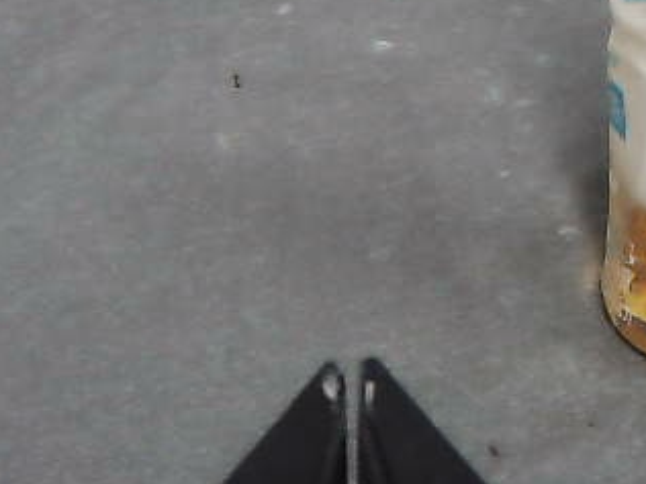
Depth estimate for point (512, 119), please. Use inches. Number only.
15.3
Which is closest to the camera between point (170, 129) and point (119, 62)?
point (170, 129)
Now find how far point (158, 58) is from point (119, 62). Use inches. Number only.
0.8
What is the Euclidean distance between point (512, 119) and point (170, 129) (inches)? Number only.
6.1
